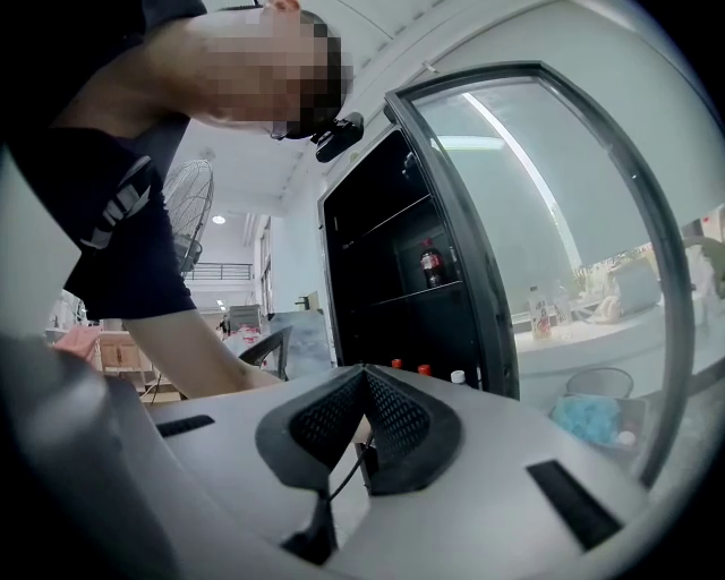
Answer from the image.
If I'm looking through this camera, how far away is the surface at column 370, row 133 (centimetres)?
148.6 centimetres
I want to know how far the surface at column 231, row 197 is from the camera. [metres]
2.374 metres
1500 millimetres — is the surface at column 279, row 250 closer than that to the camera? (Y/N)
N
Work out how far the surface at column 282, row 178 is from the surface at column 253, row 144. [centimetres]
82.9 centimetres
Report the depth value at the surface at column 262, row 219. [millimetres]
4160 millimetres
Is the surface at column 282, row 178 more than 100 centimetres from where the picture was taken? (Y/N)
Y
